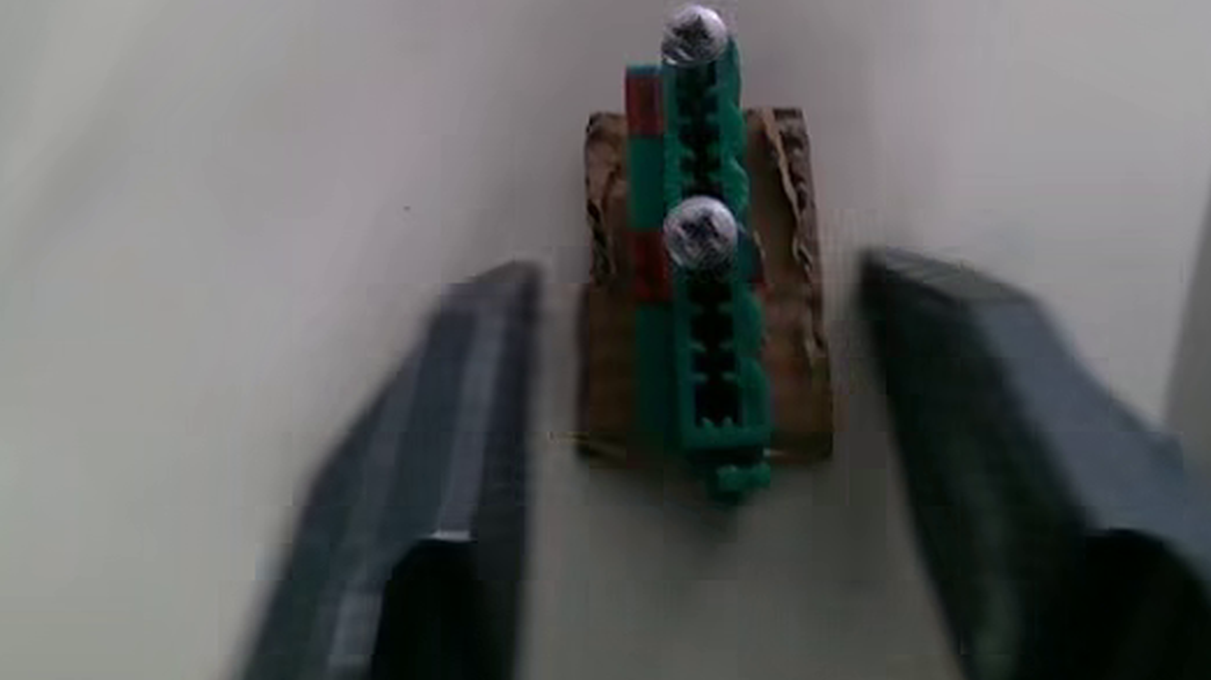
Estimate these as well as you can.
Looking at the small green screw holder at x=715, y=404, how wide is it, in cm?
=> 1.2cm
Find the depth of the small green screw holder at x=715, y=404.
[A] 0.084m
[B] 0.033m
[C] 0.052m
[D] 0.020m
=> A
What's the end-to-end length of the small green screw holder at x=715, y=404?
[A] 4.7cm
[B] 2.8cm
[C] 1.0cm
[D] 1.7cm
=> A
